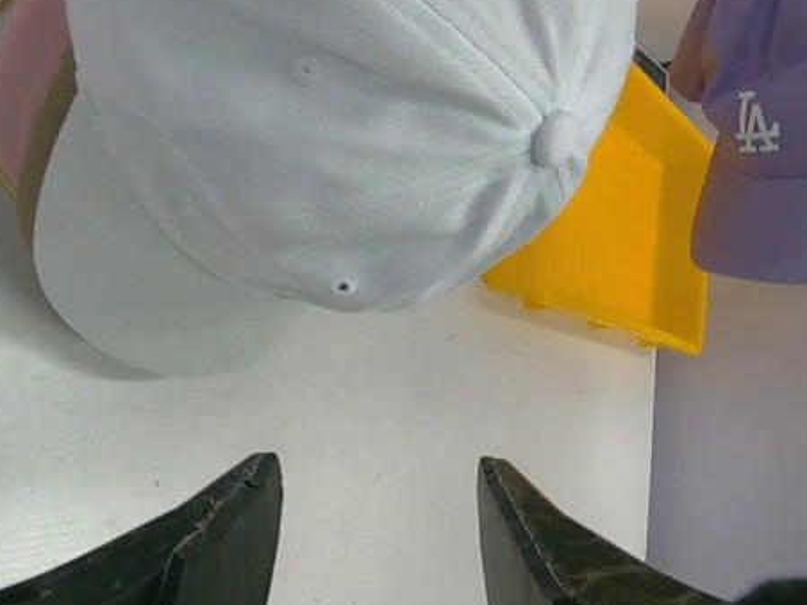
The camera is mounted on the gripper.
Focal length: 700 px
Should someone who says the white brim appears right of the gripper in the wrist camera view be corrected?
yes
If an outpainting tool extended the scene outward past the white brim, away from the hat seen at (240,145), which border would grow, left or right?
left
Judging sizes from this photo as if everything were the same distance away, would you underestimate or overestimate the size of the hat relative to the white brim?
overestimate
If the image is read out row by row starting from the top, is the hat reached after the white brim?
no
